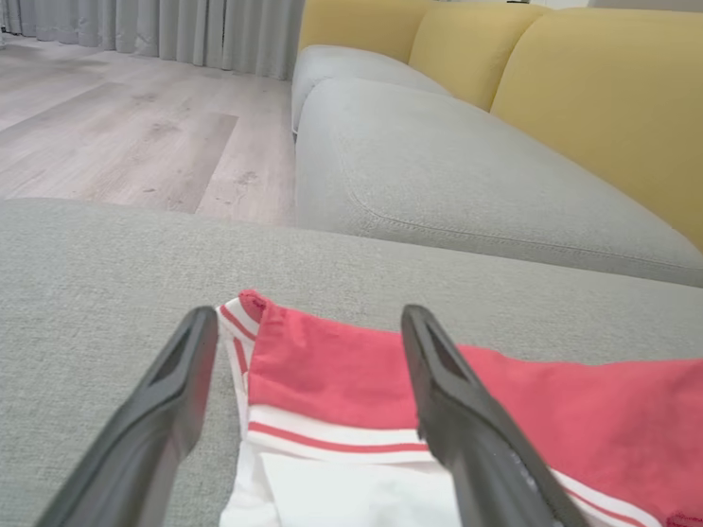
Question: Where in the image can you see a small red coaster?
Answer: Small red coaster not found.

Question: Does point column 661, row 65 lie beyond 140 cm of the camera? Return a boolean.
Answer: False

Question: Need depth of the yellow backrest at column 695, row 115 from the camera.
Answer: Approx. 83.2 cm.

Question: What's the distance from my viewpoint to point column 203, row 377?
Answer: Approx. 8.7 cm.

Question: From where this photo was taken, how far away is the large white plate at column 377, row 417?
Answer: No large white plate visible.

